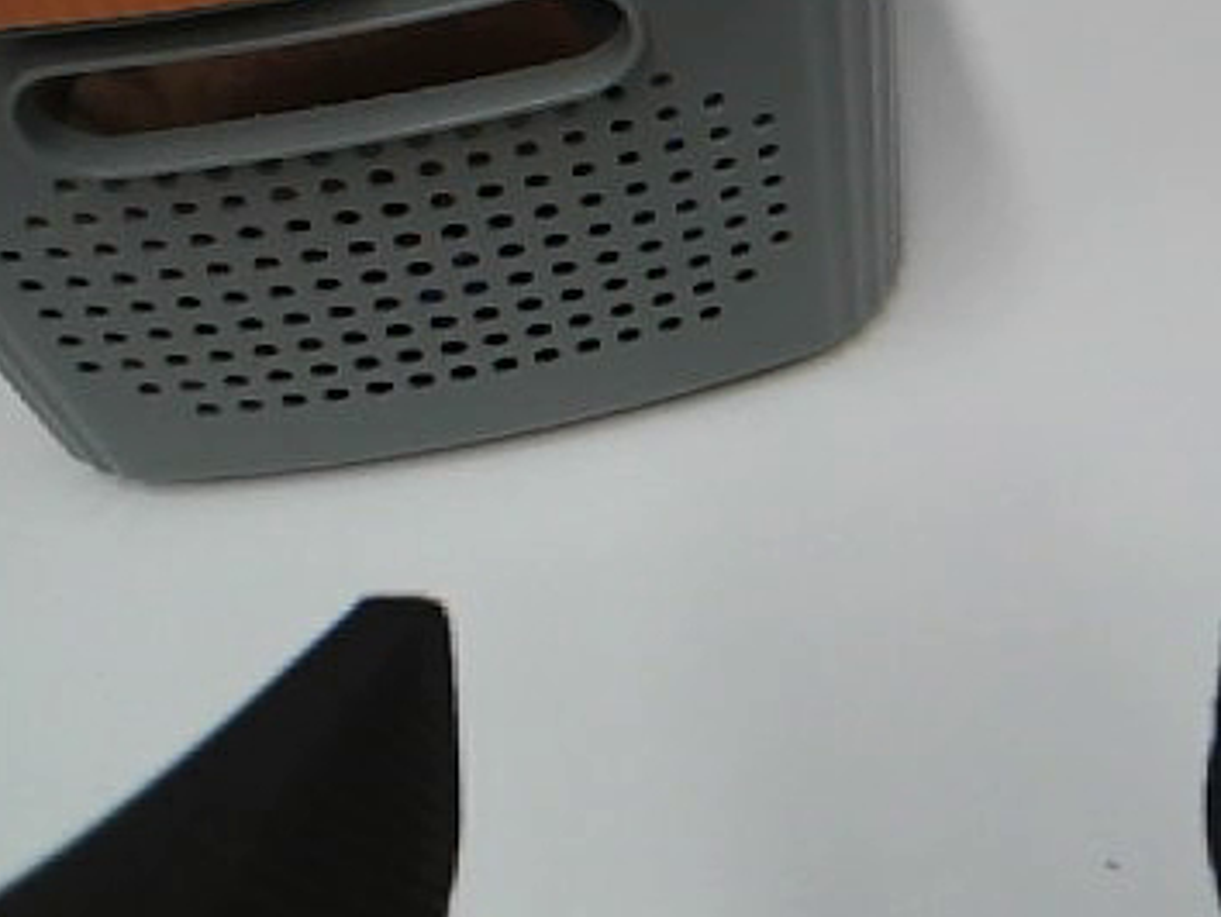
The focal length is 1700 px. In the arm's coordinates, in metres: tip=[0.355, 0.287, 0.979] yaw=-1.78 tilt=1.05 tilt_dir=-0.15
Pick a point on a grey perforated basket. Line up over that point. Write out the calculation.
Grey perforated basket: pixel (457, 222)
Going straight down, the gripper lands: below the picture
Gap right in the picture ≈ -0.094 m
Gap up in the picture ≈ 0.195 m
Picture right, in the arm's axes = (cos(yaw), sin(yaw)) = (cos(-1.78), sin(-1.78)) = (-0.208, -0.978)
Picture up, in the arm's axes = (-sin(yaw), cos(yaw)) = (0.978, -0.208)
Move = gap right × picture right + gap up × picture up = -0.094 × (-0.208, -0.978) + 0.195 × (0.978, -0.208) = (0.210, 0.051) m
Target = tip + move = (0.355, 0.287) + (0.210, 0.051) = (0.565, 0.338) m
Distance to move = √(0.210² + 0.051²) = 0.216 m
Lined up to begin with (within 0.02 m)? 0.216 ≥ 0.02, so no
